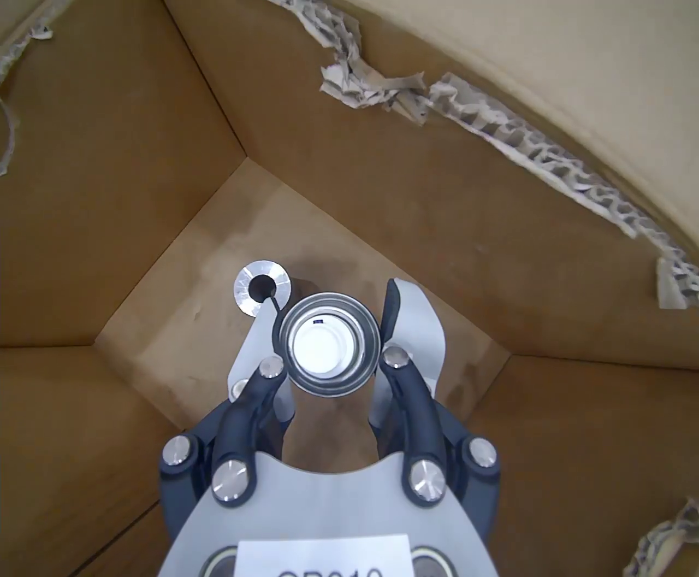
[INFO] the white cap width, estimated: 0.023m.
